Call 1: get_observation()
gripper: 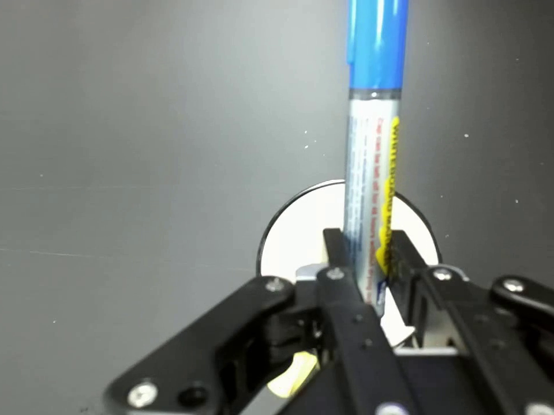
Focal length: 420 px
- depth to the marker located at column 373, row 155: 14.5 cm
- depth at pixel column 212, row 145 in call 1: 35.4 cm
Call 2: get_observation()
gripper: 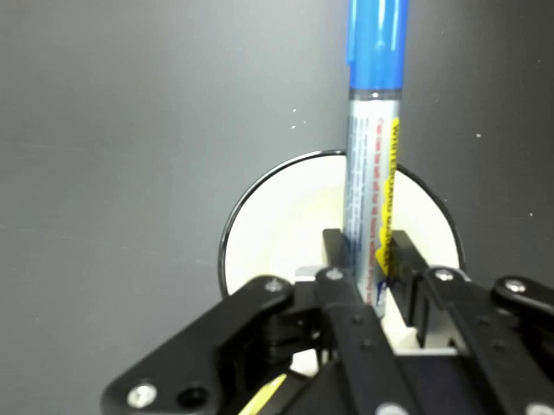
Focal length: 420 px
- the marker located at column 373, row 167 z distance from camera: 14.6 cm
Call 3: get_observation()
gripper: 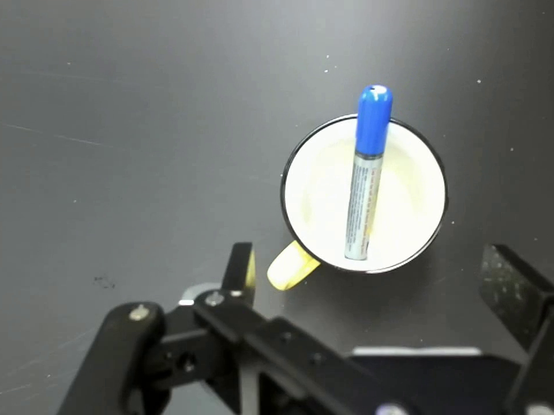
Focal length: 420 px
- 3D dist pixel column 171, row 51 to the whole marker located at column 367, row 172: 23.0 cm
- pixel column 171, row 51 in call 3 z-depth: 37.8 cm
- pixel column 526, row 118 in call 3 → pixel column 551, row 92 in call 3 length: 2.8 cm
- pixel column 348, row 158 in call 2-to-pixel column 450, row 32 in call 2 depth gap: 14.9 cm
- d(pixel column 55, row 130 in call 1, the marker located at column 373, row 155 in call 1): 34.2 cm
